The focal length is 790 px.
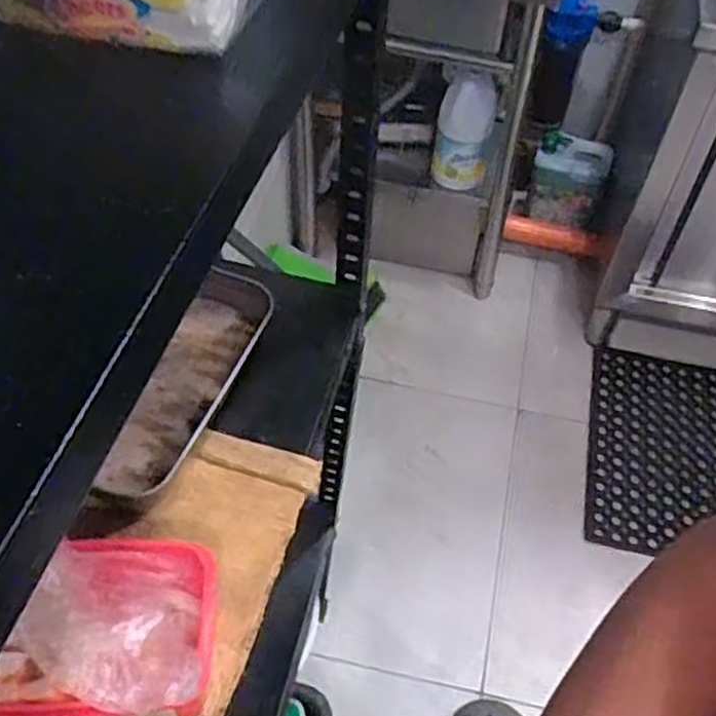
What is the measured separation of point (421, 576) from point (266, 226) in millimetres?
886

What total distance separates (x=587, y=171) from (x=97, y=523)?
152.4cm

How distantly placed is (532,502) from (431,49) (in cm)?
87.2

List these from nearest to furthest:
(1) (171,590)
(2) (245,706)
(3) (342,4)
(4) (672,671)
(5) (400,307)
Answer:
(4) (672,671), (1) (171,590), (2) (245,706), (3) (342,4), (5) (400,307)

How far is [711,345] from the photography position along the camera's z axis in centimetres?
165.9

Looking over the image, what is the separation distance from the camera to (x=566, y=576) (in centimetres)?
139.3

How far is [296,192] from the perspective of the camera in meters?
1.790

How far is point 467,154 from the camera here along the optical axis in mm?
1612

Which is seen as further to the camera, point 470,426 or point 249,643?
point 470,426

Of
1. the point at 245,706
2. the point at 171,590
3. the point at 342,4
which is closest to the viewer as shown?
the point at 171,590

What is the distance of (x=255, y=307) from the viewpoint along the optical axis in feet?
2.266

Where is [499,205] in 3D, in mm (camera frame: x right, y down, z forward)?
(312, -335, 1728)

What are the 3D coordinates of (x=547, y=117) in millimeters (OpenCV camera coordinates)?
(429, -546, 1777)

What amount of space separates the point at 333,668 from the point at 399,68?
1.102m

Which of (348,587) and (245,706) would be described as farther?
(348,587)

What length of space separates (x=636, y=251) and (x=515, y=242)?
1.211 feet

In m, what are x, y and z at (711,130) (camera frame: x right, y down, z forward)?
(0.624, -0.401, 1.370)

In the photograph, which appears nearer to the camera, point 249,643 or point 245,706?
point 249,643

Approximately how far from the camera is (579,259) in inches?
76.51

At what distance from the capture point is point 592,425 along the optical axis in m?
1.634

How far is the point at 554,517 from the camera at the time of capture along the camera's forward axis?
1.495 metres

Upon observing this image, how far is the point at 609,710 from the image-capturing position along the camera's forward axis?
33.5 cm

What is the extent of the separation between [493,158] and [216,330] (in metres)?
1.069
